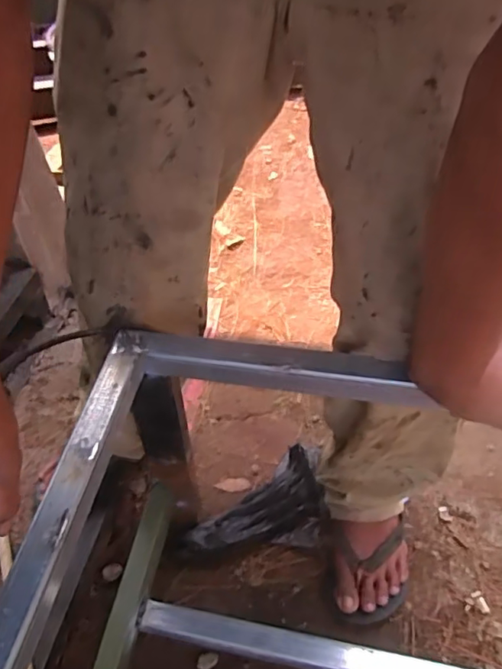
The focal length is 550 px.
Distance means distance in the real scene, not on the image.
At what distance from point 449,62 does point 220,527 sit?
2.117ft

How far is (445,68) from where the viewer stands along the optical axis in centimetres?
41.5

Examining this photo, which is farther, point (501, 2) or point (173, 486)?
point (173, 486)

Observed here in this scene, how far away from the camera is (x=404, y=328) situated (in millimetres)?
479

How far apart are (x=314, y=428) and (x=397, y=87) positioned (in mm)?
655

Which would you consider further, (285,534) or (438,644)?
(285,534)

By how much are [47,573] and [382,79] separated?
1.452 ft

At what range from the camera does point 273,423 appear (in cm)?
98.2

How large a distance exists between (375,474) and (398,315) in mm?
358

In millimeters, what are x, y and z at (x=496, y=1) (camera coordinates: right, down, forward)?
(152, -207, 395)

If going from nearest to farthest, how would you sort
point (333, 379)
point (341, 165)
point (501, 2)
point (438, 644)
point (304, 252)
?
point (501, 2) < point (341, 165) < point (333, 379) < point (438, 644) < point (304, 252)

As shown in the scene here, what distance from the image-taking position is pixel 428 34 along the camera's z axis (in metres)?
0.412

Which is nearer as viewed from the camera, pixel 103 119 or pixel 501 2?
pixel 501 2

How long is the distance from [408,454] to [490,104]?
50.3 cm

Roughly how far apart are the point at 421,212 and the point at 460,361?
0.115m

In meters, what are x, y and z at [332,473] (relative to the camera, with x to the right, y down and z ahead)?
(0.114, 0.201, 0.784)

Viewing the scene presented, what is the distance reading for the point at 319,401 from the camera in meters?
1.014

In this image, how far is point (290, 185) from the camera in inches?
61.93

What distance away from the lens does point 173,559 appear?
31.04 inches

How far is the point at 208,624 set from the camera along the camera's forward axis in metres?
0.668

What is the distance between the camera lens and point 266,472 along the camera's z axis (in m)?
0.911

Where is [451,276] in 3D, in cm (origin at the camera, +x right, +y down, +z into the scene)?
(12.2, -3.3, 36.5)

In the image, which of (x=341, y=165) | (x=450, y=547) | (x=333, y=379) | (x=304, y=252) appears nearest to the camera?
(x=341, y=165)
